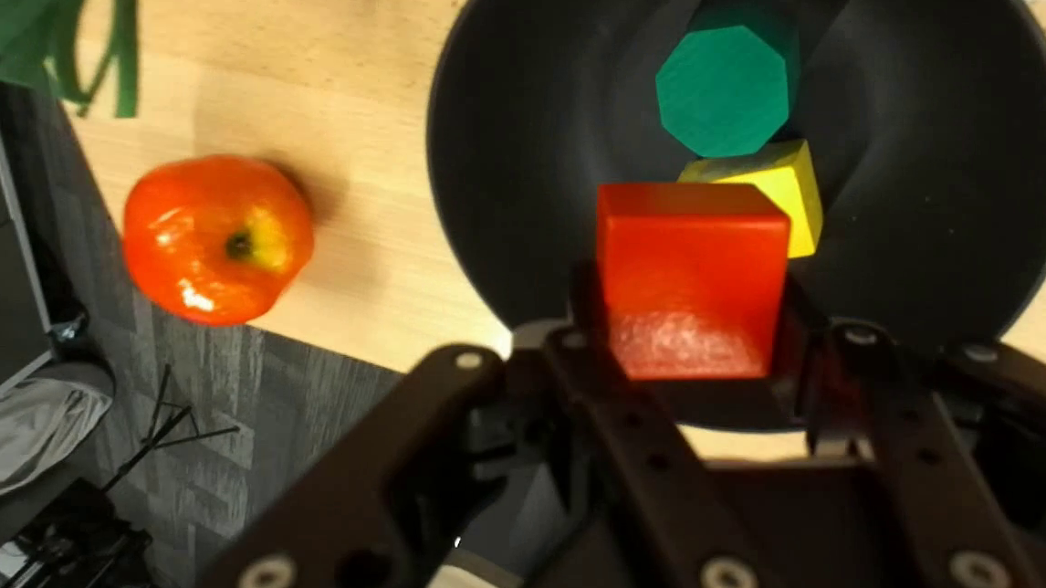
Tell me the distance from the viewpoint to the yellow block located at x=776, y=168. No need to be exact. around 20 centimeters
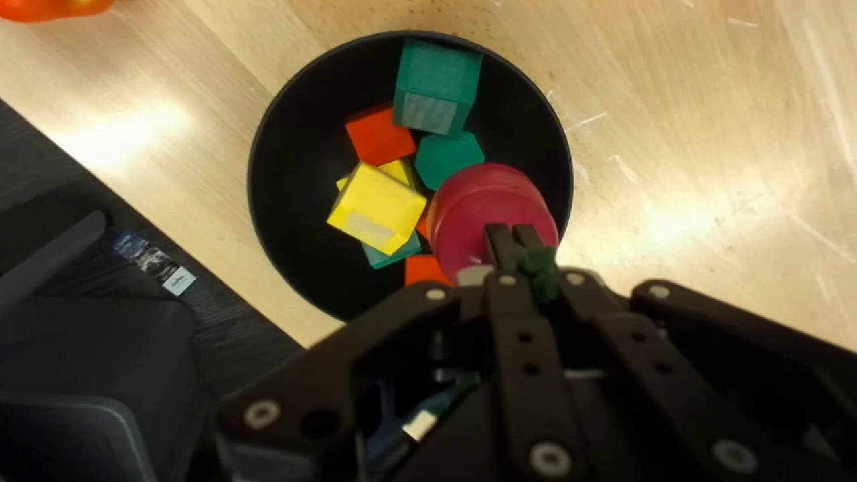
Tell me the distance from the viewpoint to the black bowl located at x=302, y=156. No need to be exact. around 27 centimeters
